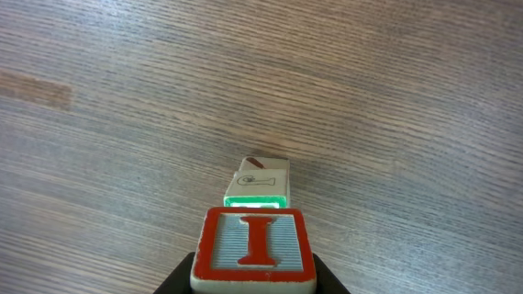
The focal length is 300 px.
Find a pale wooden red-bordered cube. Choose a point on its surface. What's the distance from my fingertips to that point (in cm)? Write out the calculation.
Where the fingertips would meet: at (253, 267), depth ~ 9.5 cm
Pale wooden red-bordered cube: at (253, 272), depth ~ 7.4 cm
Forward = object depth - fingertip depth = 7.4 - 9.5 = -2.1 cm
Right of the fingertips ~ 0.0 cm
Down from the fingertips ~ -0.6 cm
Total distance = sqrt(forward**2 + right**2 + down**2) = sqrt((-2.1)**2 + 0.0**2 + (-0.6)**2) = 2.2 cm
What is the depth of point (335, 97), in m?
0.173
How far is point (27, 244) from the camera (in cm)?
25.6
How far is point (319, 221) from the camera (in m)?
0.206
